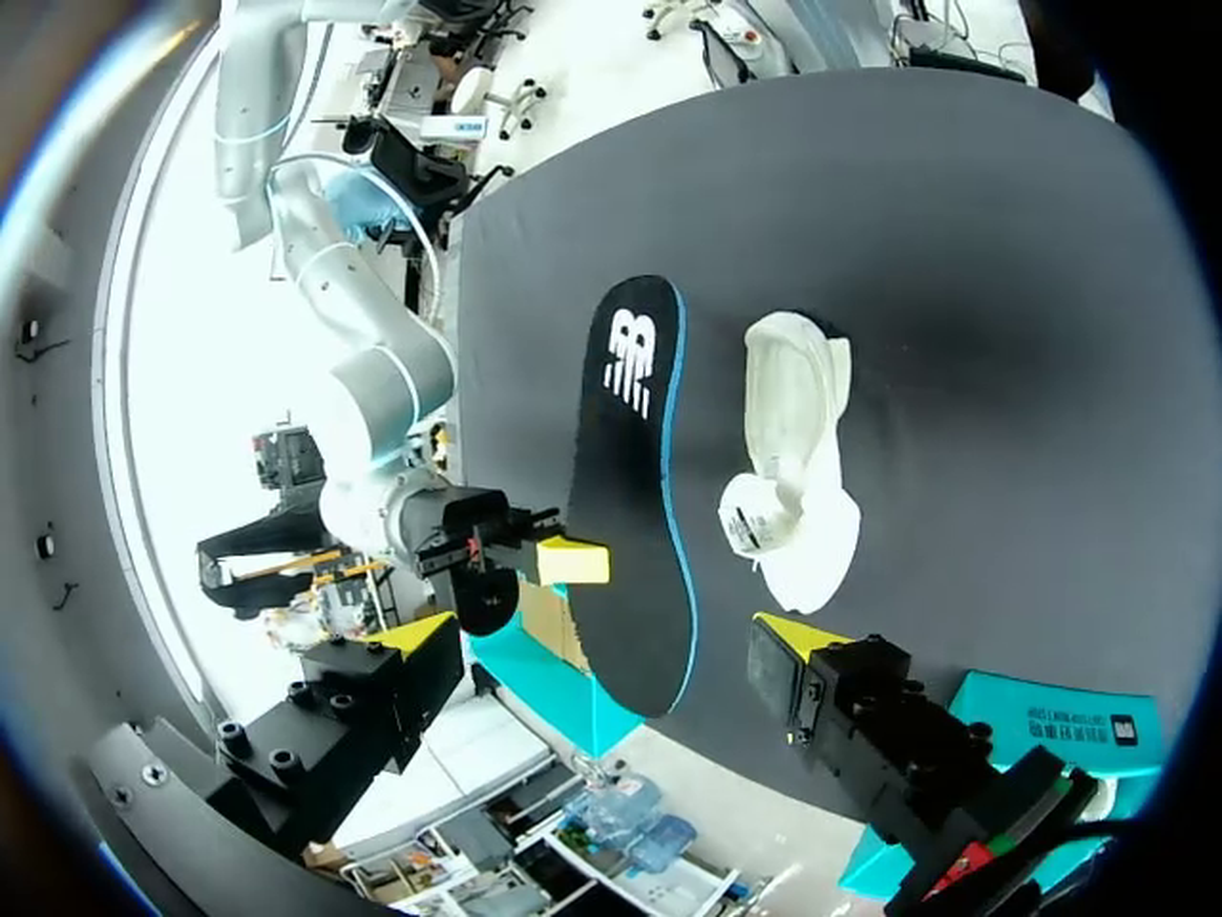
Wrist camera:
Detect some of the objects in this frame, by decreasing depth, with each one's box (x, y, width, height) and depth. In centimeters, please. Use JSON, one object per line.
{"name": "black office chair", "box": [342, 117, 172, 192], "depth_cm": 164.7}
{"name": "black shoe insole", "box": [565, 277, 132, 439], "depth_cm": 21.6}

